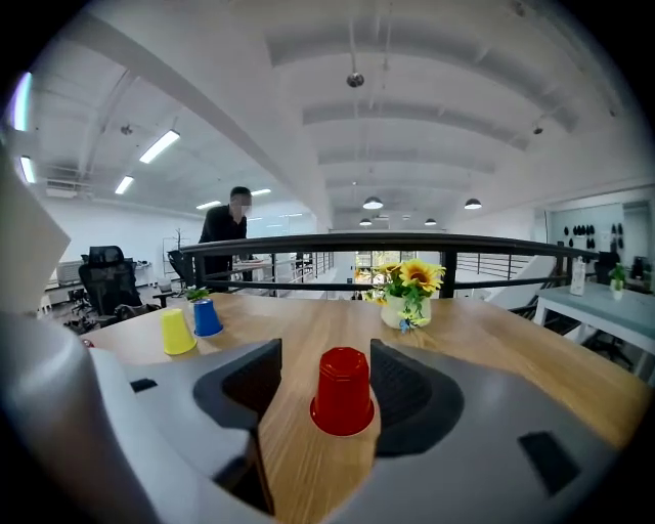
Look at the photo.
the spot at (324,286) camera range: 28.0 inches
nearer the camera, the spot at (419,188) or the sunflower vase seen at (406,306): The sunflower vase seen at (406,306)
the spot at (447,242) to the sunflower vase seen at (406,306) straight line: 20.0 inches
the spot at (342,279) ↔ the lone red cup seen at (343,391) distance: 295.4 inches
